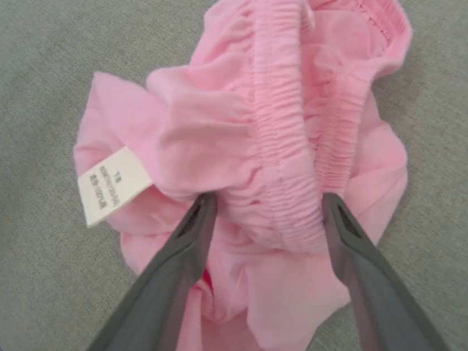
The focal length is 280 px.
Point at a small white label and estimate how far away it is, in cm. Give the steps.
Location: (116, 180)
Edge pixels: (82, 203), (142, 163)
Span in the image = √((142 - 82)² + (203 - 163)²) = 72 px
Physical span ≈ 2.7 cm
Distance from the camera = focal length · physical span / span in the image = 280 · 2.7 / 72 = 10.5 cm
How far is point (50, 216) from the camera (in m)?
0.17
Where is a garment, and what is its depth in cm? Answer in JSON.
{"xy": [250, 124], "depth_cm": 10.3}
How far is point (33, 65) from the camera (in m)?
0.21
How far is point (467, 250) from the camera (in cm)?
13.8
